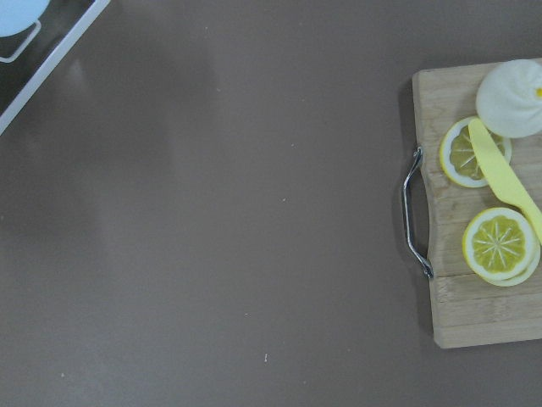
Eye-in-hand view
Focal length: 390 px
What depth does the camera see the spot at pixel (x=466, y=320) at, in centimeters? 33.5 cm
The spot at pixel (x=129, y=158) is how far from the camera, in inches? 13.5 in
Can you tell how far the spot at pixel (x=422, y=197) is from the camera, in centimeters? 34.3 cm
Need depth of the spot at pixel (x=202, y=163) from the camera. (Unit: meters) 0.343 m
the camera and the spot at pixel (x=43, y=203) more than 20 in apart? No
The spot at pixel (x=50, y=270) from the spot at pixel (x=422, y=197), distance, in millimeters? 335 mm
